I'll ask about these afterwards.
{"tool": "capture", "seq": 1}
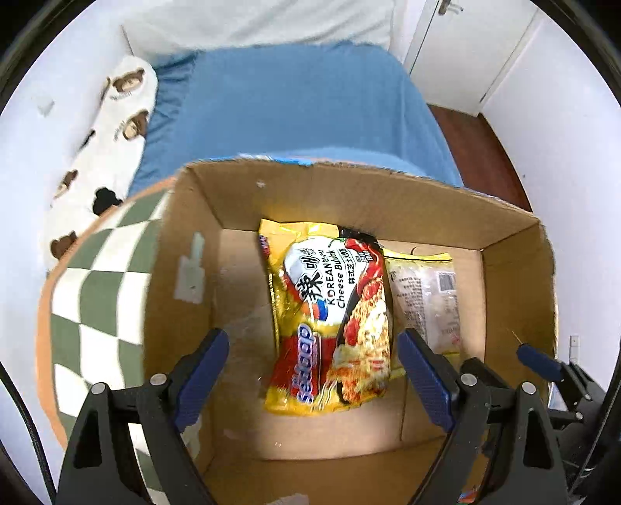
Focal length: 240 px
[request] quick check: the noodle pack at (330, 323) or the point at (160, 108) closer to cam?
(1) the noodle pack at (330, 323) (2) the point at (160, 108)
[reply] 1
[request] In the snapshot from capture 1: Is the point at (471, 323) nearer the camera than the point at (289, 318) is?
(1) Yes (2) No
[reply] 2
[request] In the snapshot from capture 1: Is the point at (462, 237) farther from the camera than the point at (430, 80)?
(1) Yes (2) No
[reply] 2
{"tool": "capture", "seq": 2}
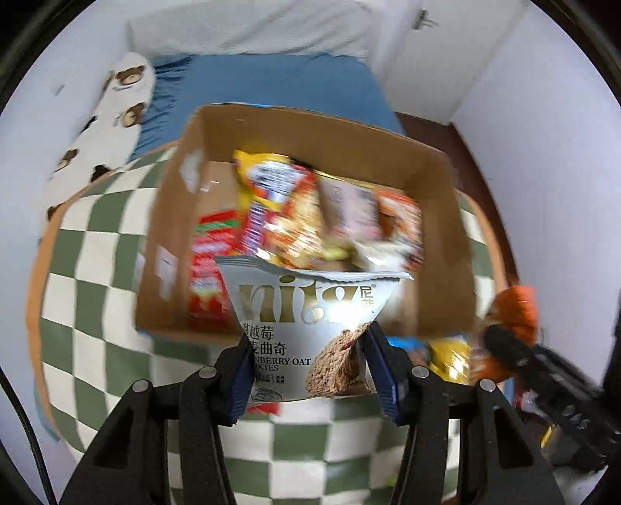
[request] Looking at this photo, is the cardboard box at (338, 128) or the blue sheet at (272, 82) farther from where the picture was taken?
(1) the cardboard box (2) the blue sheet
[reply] 2
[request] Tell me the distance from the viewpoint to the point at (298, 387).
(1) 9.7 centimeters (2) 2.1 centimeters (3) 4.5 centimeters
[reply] 1
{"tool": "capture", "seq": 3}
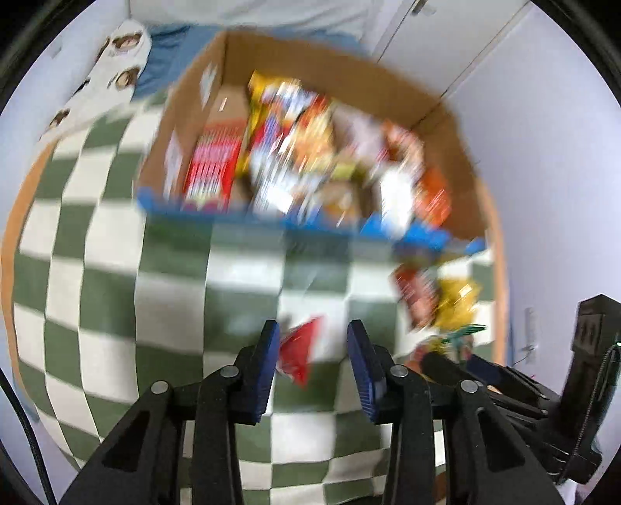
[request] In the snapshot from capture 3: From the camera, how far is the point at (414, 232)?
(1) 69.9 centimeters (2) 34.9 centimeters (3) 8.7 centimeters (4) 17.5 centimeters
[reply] 4
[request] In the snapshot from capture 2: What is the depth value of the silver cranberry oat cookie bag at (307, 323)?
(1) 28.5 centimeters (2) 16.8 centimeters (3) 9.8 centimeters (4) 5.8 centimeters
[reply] 3
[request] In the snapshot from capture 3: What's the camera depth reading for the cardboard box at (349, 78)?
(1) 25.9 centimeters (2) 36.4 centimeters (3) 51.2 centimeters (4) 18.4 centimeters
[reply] 1
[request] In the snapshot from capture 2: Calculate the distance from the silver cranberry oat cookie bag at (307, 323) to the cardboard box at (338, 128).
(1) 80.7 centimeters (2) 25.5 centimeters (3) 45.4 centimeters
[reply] 2
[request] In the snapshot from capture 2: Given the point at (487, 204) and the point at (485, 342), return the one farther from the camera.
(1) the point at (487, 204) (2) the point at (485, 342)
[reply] 1
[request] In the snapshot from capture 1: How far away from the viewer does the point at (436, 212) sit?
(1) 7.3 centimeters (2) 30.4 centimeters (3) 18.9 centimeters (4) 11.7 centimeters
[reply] 3
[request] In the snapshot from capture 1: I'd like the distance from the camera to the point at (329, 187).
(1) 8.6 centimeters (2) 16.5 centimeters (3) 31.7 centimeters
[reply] 2
